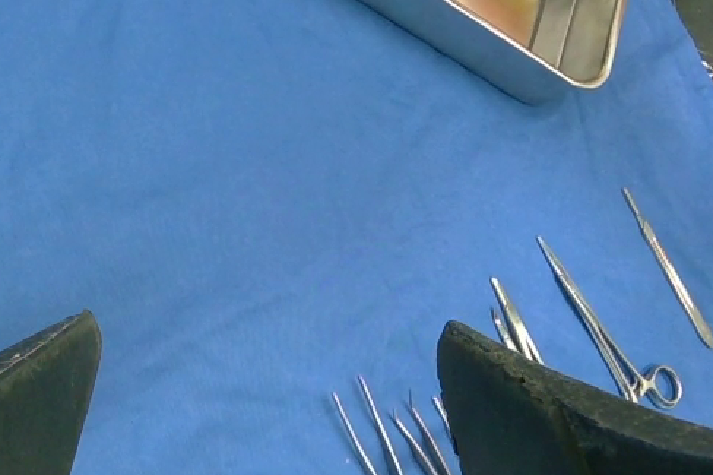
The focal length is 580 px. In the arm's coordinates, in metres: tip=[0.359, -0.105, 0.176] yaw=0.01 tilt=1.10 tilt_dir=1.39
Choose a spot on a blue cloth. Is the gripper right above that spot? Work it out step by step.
Blue cloth: at (117, 111)
Spot straight below the gripper: (160, 353)
Error right in the image ≈ -0.030 m
Error up in the image ≈ 0.127 m
Image right, in the arm's axes = (cos(yaw), sin(yaw)) = (cos(0.01), sin(0.01)) = (1.000, 0.010)
Image up, in the arm's axes = (-sin(yaw), cos(yaw)) = (-0.010, 1.000)
Move = error right * image right + error up * image up = -0.030 * (1.000, 0.010) + 0.127 * (-0.010, 1.000) = (-0.031, 0.127) m
Goal = tip + move = (0.359, -0.105) + (-0.031, 0.127) = (0.328, 0.022) m
Length of the move = sqrt((-0.031)^2 + 0.127^2) = 0.131 m
Lined up (within 0.02 m)? 0.131 >= 0.02, so no
